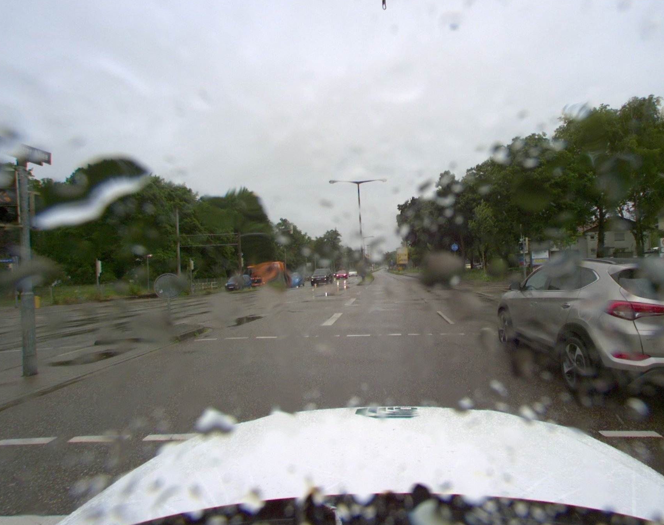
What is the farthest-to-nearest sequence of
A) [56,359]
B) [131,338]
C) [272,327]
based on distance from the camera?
[272,327] → [131,338] → [56,359]

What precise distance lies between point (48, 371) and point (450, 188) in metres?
38.7

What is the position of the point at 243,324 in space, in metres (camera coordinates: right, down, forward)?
(-2.41, 1.73, 11.12)

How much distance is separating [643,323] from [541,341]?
188 centimetres

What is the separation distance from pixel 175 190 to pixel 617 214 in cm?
6471

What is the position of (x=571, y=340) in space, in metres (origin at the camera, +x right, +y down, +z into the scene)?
(2.85, 0.92, 4.15)

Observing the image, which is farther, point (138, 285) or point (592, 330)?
point (138, 285)

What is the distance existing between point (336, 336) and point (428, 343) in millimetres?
2192

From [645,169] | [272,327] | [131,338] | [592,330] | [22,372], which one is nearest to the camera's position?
[592,330]

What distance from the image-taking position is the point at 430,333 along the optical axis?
8336mm

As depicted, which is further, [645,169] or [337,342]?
[645,169]

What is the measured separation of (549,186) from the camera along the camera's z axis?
119 feet

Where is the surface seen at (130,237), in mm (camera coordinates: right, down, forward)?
(-25246, -3131, 52261)

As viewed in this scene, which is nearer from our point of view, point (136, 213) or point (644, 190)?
point (644, 190)

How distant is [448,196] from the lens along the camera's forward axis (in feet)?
140

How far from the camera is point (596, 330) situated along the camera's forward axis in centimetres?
357

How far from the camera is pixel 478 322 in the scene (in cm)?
956

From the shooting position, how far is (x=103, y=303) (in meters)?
31.5

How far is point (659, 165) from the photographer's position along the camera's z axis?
35220 mm

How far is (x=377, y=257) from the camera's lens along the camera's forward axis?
1429 inches

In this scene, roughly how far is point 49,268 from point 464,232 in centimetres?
4294

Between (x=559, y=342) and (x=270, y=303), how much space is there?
15056mm

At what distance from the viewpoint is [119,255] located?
165 feet
